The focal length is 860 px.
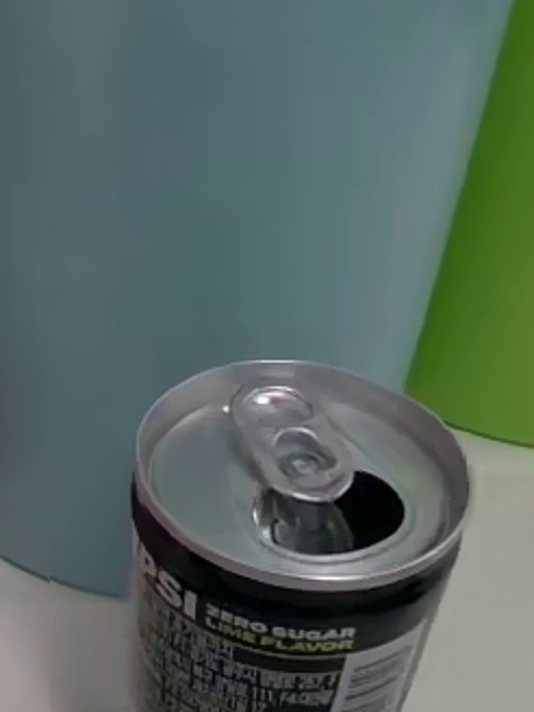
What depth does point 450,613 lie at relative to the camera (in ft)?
0.80

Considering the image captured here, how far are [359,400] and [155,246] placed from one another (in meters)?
0.06

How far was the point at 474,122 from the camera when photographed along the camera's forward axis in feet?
0.67

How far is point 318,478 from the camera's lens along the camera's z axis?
0.13 meters

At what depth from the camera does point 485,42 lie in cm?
18.8

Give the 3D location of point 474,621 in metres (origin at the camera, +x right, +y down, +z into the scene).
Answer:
(0.061, 0.078, 0.241)

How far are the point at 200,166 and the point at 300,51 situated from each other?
2.8 cm

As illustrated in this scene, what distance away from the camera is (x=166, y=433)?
134mm

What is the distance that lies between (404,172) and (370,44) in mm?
31

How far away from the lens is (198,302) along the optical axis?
0.610 feet

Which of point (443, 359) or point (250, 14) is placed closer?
point (250, 14)

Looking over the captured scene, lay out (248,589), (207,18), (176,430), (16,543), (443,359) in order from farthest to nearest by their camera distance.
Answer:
(443,359)
(16,543)
(207,18)
(176,430)
(248,589)

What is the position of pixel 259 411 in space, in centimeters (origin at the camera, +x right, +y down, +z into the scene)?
(-0.1, 0.9, 14.1)

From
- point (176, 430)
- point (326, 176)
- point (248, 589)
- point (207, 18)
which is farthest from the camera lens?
point (326, 176)

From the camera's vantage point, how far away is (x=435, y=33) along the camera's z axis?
0.17m

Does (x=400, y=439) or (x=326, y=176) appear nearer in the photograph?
(x=400, y=439)

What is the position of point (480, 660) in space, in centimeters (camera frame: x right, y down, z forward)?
(6.0, 8.5, 22.7)

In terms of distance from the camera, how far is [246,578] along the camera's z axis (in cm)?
11.2

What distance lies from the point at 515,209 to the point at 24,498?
0.17m

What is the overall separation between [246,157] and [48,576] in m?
0.13

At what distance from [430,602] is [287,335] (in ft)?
0.28

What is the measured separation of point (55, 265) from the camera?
18.4cm

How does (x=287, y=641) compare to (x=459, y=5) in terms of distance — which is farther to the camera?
(x=459, y=5)
